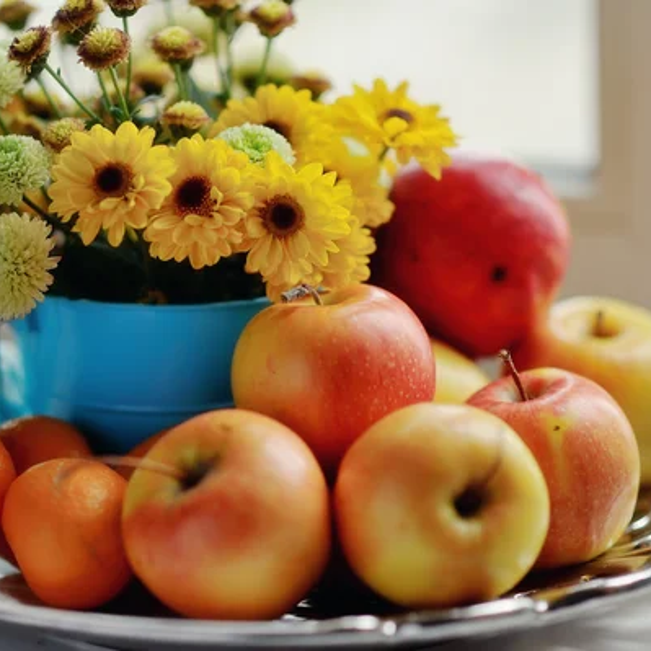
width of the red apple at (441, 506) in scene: 2.9 inches
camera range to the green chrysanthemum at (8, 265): 27.0 inches
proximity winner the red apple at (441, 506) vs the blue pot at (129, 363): The red apple
